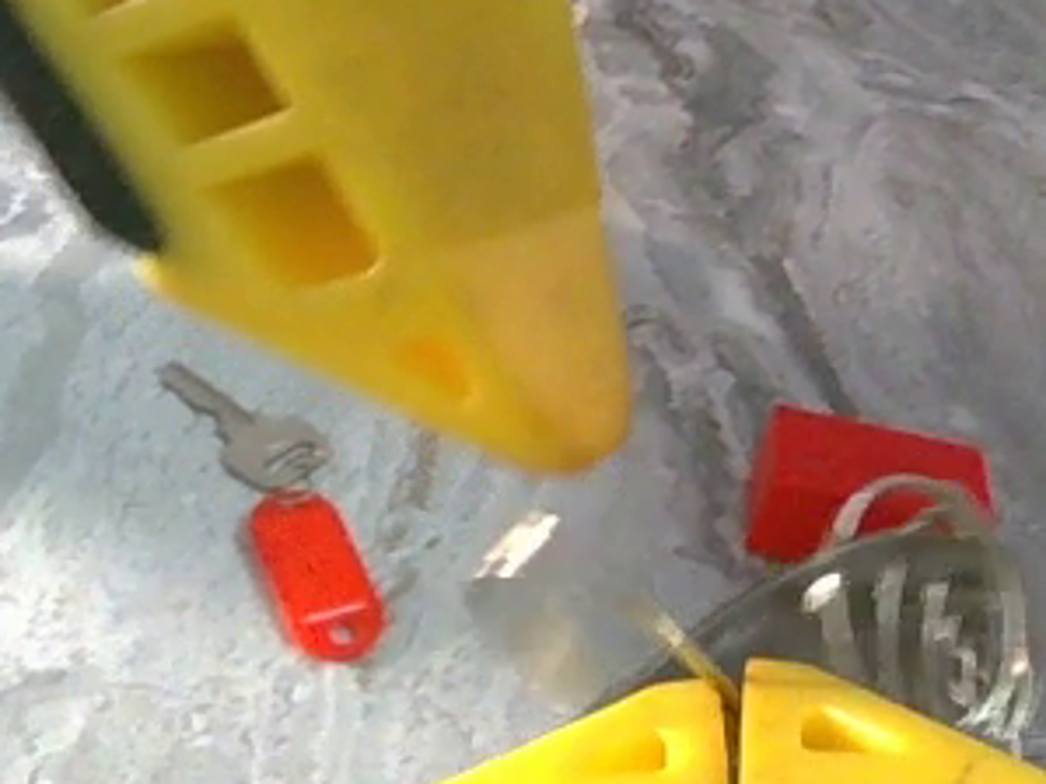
Is the small red key @ 309,561 wider than 4 cm across? (Y/N)
N
Against the red block @ 816,456, is the small red key @ 309,561 positioned right or left in this shot?
left
